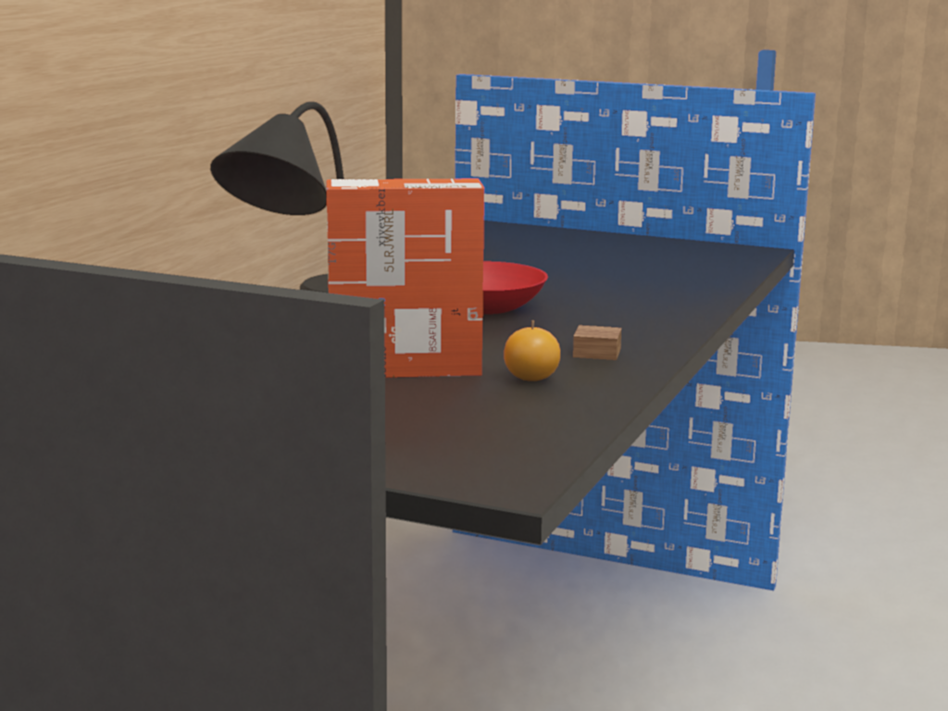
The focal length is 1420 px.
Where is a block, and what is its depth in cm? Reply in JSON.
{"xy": [597, 343], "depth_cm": 170.1}
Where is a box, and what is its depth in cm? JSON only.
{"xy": [414, 267], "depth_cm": 159.0}
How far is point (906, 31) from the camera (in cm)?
371.8
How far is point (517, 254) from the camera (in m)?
2.250
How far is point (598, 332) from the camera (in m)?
1.718
